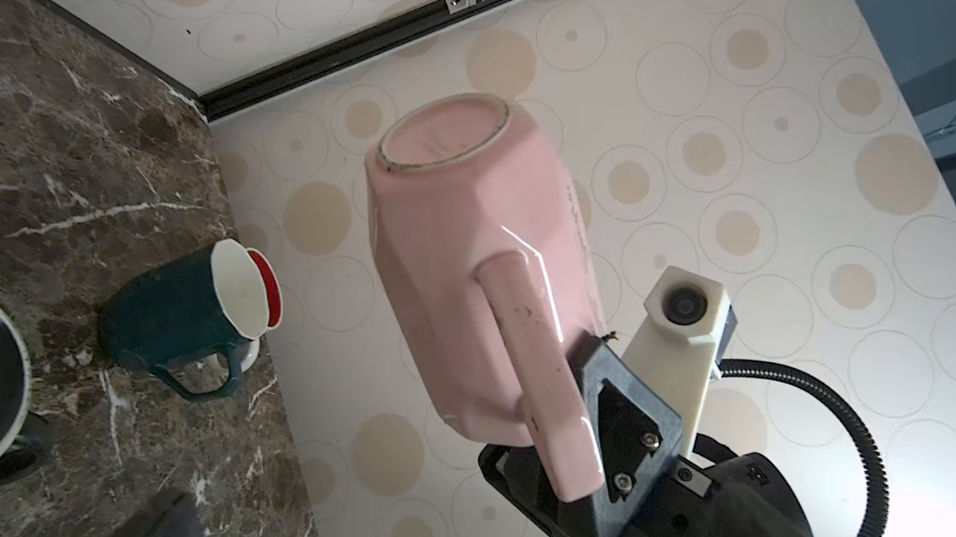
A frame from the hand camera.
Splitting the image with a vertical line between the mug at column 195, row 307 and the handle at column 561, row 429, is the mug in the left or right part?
Left

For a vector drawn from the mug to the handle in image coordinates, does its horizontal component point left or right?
Right

